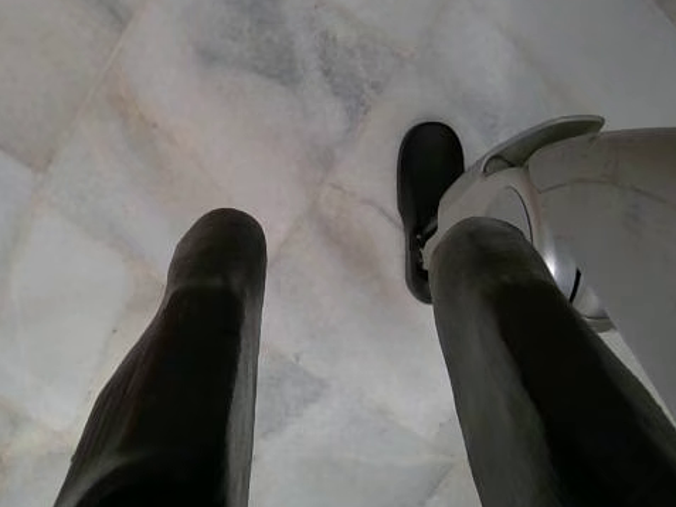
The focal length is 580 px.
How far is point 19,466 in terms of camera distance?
710 mm

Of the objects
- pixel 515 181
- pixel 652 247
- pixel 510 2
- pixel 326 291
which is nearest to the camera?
pixel 652 247

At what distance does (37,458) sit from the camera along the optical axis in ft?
2.317

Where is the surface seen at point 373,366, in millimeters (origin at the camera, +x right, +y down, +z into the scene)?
(39, 130, 673)

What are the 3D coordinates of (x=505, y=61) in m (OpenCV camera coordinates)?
(0.174, -0.201, 0.600)

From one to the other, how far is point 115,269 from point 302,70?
31.2 cm

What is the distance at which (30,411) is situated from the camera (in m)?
0.693

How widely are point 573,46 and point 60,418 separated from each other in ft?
2.366

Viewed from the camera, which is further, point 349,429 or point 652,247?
point 349,429

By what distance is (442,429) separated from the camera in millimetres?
687

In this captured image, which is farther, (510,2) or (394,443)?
(394,443)

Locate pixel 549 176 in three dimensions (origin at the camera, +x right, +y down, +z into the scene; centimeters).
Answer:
(9.0, -3.3, 25.1)

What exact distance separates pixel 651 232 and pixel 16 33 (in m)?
0.653

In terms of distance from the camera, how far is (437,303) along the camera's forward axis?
0.103 meters

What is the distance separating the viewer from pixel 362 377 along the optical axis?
675mm

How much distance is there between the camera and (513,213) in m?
0.296

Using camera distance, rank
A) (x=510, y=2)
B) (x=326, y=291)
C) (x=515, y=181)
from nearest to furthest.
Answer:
(x=515, y=181) → (x=510, y=2) → (x=326, y=291)

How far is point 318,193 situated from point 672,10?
402 millimetres

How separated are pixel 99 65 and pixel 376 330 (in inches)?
16.73

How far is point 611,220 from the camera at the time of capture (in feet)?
0.665

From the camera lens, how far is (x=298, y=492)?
708mm

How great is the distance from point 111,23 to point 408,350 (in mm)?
486
